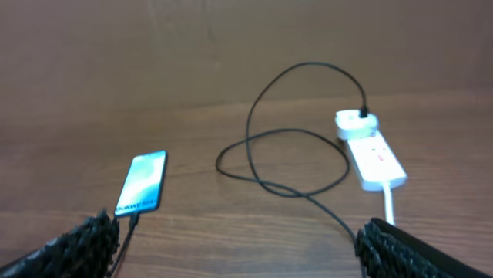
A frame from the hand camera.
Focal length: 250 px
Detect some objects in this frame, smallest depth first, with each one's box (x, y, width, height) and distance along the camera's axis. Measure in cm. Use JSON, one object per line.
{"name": "white charger plug", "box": [335, 110, 72, 115], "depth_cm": 39.2}
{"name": "white power strip", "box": [346, 131, 61, 60], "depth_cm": 40.0}
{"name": "black cable", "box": [106, 212, 33, 65], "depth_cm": 40.5}
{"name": "black cable", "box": [216, 62, 152, 181], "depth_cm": 41.8}
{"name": "smartphone", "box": [115, 151, 52, 66], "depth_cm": 45.5}

